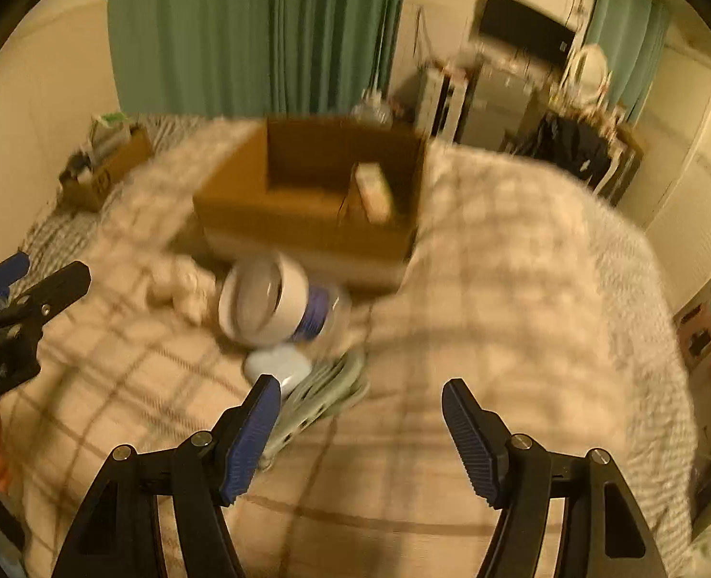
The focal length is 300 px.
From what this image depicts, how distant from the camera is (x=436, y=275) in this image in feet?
0.993

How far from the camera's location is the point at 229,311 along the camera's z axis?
0.247m

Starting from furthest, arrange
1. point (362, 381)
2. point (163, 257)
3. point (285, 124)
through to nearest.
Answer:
point (285, 124), point (163, 257), point (362, 381)

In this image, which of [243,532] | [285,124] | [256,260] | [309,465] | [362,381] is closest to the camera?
[243,532]

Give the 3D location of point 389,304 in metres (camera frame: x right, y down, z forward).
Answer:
(0.032, 0.015, 0.286)

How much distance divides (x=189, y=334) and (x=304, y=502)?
7.09 inches

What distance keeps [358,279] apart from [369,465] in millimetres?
186

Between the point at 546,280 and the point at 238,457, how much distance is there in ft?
1.045

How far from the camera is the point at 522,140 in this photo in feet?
3.793

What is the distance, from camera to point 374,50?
1666 mm

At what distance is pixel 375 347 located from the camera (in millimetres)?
240

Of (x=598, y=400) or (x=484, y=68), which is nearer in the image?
(x=598, y=400)

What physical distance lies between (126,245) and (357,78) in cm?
222.6

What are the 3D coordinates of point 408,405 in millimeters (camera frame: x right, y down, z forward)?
(34, 74, 177)

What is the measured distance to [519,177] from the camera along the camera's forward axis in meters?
0.378

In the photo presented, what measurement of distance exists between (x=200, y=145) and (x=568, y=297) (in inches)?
24.84

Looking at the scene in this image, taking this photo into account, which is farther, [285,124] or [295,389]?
[285,124]

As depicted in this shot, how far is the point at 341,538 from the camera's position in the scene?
0.107 metres

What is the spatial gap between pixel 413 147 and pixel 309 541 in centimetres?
40.3

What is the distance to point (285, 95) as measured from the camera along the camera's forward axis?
6.460 feet

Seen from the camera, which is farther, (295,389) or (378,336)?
(378,336)

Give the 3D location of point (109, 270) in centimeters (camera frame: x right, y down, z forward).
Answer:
(-27.7, -2.5, 24.7)

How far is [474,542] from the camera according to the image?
0.093 metres
